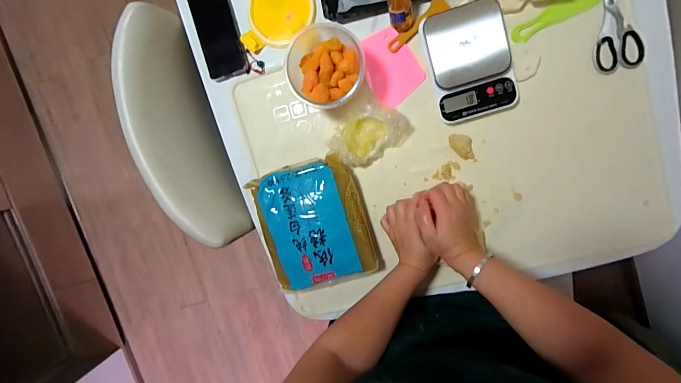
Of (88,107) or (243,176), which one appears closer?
(243,176)

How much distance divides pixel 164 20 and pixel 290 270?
0.507 meters

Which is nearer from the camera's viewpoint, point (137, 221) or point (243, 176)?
point (243, 176)

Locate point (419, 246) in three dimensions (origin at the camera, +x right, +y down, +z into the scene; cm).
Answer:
(12.9, 9.0, 52.4)

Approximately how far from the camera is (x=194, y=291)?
4.886 feet

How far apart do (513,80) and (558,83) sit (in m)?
0.079

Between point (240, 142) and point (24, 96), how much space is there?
1.500 metres

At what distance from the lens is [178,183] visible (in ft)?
2.000

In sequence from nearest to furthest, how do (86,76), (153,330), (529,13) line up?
(529,13) < (86,76) < (153,330)

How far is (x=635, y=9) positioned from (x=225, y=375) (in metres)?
1.854

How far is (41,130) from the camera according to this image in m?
1.455

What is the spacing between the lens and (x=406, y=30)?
1.829 feet

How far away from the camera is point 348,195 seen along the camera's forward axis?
22.47 inches

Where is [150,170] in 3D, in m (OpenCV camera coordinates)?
(-0.345, -0.037, 0.586)

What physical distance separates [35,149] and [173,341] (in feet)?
3.528

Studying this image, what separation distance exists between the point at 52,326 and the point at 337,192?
5.570 ft

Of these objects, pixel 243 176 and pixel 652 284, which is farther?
pixel 652 284

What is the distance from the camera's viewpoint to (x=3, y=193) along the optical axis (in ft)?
4.689

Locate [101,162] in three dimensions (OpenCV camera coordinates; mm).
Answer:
(-1053, -127, 1424)

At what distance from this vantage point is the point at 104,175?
1421mm

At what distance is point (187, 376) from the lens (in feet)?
5.005

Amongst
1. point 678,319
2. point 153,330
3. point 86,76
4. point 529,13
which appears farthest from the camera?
point 153,330

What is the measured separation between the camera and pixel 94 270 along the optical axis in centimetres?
146.8
